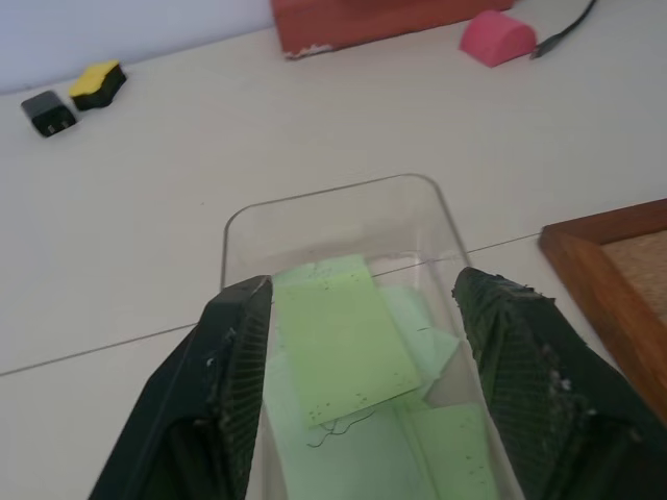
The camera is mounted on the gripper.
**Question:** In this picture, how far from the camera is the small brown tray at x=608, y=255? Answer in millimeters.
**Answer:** 205

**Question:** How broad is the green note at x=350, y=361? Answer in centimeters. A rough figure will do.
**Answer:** 6

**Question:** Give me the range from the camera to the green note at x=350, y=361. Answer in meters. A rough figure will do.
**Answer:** 0.19

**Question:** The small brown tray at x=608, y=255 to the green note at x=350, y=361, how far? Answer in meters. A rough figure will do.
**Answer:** 0.14

